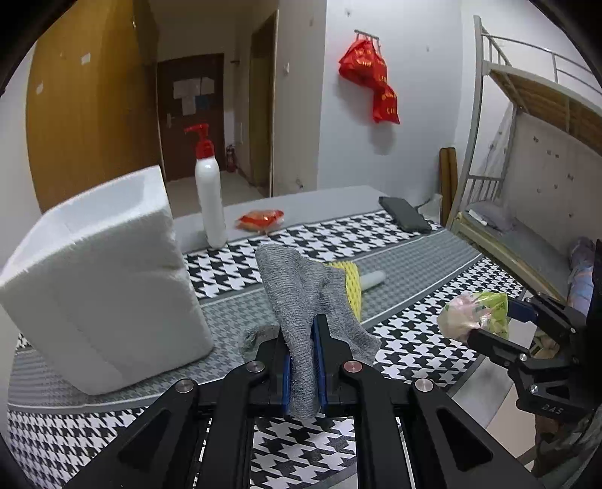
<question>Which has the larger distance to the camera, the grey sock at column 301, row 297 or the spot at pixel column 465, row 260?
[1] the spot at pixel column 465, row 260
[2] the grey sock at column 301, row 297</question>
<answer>1</answer>
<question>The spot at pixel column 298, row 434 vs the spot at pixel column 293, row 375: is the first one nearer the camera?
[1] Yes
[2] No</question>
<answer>2</answer>
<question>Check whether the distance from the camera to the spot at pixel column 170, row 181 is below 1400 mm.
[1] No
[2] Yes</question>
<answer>1</answer>
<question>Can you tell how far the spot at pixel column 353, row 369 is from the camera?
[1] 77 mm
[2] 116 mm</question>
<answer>1</answer>
